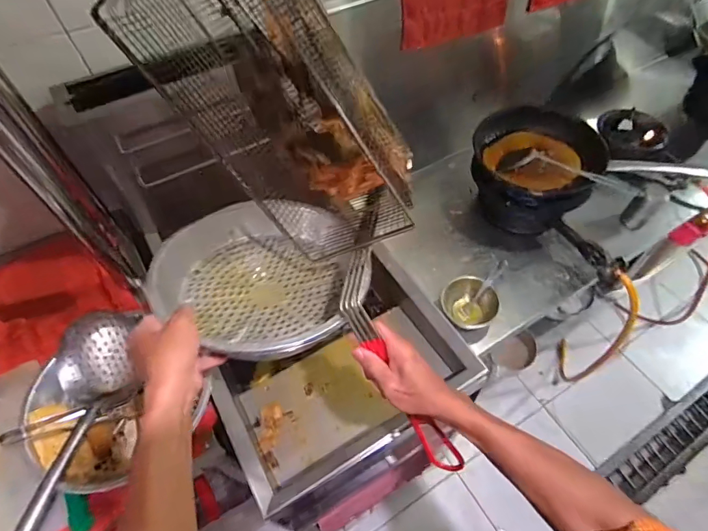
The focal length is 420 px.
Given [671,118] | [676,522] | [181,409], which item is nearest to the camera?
[181,409]

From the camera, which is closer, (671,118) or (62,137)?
(62,137)

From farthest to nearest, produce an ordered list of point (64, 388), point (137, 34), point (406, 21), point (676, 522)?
point (676, 522)
point (406, 21)
point (64, 388)
point (137, 34)

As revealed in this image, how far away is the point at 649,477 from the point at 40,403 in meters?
1.778

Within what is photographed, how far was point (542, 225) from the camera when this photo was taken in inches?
42.77

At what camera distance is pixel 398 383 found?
0.457 m

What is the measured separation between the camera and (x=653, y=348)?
157.1 centimetres

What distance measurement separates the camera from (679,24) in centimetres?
163.6

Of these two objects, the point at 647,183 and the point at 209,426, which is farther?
the point at 647,183

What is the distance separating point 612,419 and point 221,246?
5.082 feet

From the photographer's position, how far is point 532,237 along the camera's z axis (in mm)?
1111

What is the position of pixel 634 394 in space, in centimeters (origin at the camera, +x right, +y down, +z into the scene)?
(105.9, 48.9, 152.2)

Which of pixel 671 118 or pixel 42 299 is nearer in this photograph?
pixel 42 299

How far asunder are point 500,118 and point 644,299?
1.219 metres

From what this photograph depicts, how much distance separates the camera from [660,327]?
1.601 metres

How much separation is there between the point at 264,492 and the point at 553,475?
0.392 m

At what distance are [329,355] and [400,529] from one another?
854 millimetres

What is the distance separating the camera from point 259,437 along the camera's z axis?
0.718 m

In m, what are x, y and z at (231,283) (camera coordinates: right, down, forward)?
(-0.166, 0.025, 0.591)

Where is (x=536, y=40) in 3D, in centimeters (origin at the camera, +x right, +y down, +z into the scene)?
(75.2, -91.8, 173.4)

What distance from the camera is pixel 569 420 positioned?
4.911 feet

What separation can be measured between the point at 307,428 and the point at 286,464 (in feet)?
0.216

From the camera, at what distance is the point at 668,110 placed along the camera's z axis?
149.3 cm
